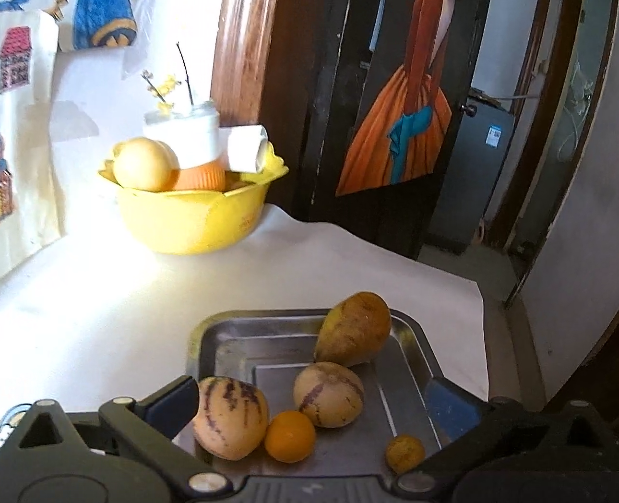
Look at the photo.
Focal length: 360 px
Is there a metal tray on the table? Yes, there is.
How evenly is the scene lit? It is unevenly lit, with very bright light on the left side and darker areas on the right.
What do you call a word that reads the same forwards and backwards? A word that reads the same in both directions is called a palindrome.
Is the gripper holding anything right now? No, its jaws are open and nothing is gripped between them.
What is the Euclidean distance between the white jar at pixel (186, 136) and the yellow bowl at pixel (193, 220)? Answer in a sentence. Measured point to point, the white jar at pixel (186, 136) and the yellow bowl at pixel (193, 220) are 8.6 centimeters apart.
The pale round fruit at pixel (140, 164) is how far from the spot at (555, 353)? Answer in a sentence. In the real scene, the spot at (555, 353) and the pale round fruit at pixel (140, 164) are separated by 127.1 centimeters, point to point.
